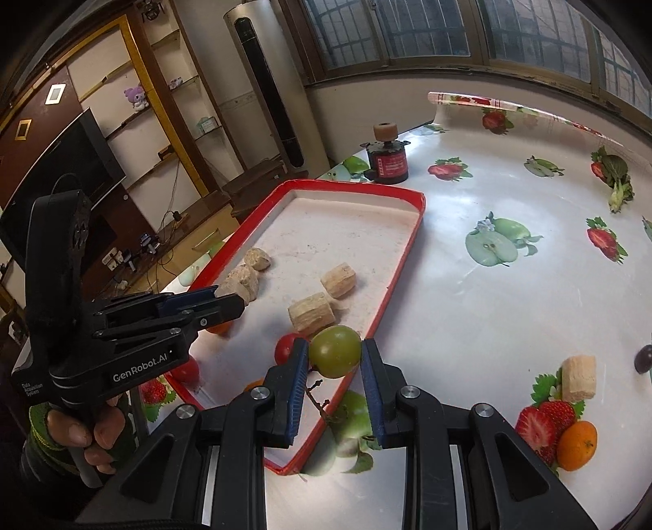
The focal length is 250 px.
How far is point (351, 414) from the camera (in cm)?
16.3
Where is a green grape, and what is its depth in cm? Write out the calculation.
Pixel: (336, 348)
Edge pixels: (316, 367), (356, 332)
Size in pixels = sqrt((356 - 316)^2 + (367 - 332)^2) = 53 px
Physical size: about 2.6 cm
Distance from the camera = focal length * physical size / size in pixels = 250 * 2.6 / 53 = 12.3 cm
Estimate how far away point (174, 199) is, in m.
1.669
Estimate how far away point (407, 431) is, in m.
0.062
